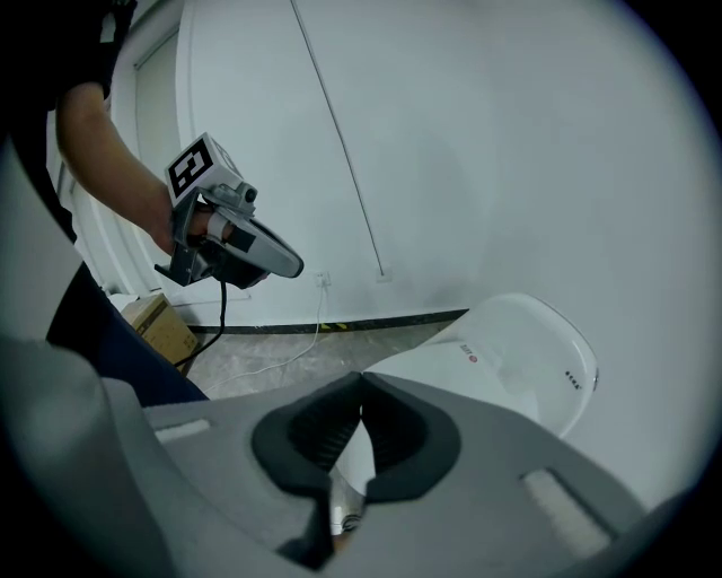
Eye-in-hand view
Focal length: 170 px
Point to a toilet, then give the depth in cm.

(496, 350), 39 centimetres

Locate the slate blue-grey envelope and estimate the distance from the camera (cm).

I don't see the slate blue-grey envelope anywhere in the frame.

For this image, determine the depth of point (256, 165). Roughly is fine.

62 centimetres or so.

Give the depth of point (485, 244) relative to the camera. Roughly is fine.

Roughly 83 centimetres from the viewpoint.

